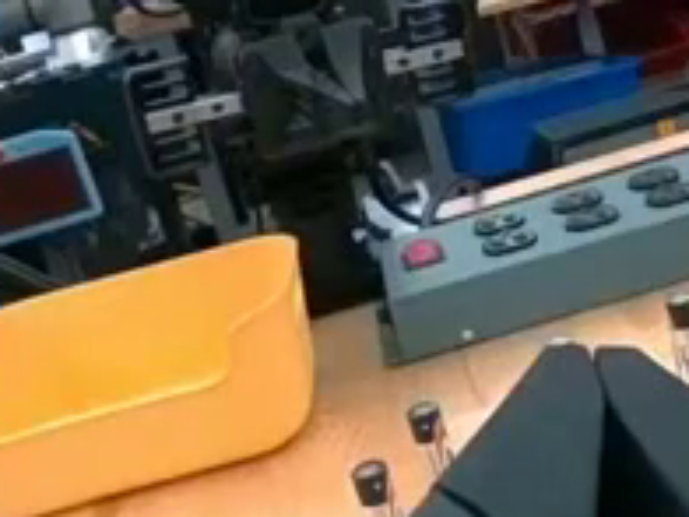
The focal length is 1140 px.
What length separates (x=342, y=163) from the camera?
75.6cm

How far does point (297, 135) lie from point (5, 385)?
0.752 ft

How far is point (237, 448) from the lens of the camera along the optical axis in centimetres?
59.9

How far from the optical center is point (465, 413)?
1.875 feet

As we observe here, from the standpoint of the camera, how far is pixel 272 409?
0.59 meters

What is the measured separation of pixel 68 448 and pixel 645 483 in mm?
537

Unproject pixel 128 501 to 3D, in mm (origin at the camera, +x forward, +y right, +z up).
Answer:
(598, -105, -120)

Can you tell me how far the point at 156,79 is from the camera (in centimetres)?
63.1

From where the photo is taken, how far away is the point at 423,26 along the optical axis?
2.071 ft

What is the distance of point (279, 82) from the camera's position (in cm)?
59.4

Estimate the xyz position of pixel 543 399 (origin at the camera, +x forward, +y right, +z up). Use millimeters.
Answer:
(91, 16, -11)

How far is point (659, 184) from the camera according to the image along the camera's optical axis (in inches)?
26.92

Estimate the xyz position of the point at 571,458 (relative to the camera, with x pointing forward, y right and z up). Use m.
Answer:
(0.079, 0.016, -0.014)

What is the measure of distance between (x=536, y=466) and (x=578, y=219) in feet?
1.98

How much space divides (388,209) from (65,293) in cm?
23.5

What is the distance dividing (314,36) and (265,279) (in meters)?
0.15

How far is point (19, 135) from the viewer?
2338 millimetres

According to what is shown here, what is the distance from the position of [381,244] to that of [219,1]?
193mm
